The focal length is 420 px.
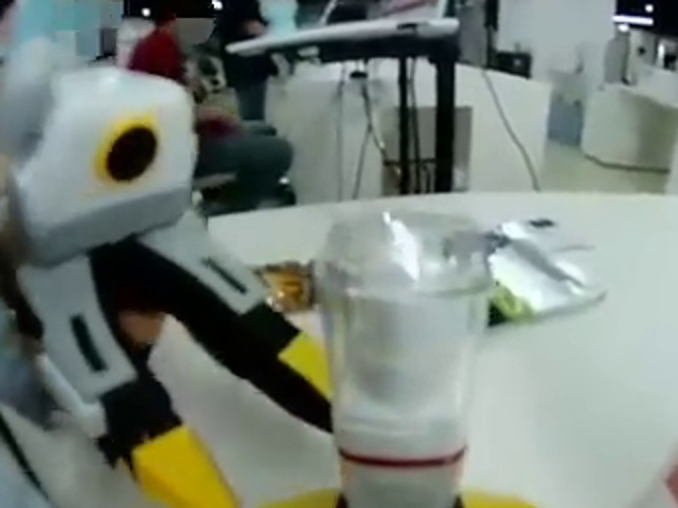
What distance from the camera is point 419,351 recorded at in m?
0.07

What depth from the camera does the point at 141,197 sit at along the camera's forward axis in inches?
5.95

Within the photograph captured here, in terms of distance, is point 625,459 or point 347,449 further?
point 625,459

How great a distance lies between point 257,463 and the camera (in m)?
0.17

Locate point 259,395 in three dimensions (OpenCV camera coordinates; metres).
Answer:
(-0.043, 0.071, 0.205)

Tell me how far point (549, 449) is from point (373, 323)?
0.470 ft

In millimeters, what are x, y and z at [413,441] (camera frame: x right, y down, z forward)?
(15, 39, 80)

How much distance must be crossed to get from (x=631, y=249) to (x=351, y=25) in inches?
15.26

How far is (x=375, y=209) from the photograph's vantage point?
16.36 inches

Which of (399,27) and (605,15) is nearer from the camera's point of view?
(399,27)

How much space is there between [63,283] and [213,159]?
57.64 inches

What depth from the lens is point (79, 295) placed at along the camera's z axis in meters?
0.13

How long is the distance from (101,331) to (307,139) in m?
1.66

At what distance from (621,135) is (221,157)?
9.769ft

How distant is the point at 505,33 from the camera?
3.30 meters

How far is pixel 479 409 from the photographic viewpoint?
0.18 meters

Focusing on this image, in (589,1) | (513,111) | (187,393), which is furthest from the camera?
(589,1)

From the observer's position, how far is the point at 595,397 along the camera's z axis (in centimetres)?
18.0

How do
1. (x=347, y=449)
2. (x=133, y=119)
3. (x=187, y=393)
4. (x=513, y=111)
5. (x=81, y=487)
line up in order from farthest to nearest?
(x=513, y=111) → (x=187, y=393) → (x=81, y=487) → (x=133, y=119) → (x=347, y=449)

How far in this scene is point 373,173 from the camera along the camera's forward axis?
1.68 meters

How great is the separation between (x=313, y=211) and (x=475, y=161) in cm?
168.5

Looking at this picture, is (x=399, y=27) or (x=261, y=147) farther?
(x=261, y=147)

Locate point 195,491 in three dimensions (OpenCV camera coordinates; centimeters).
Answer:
(-4.6, 6.9, 10.7)
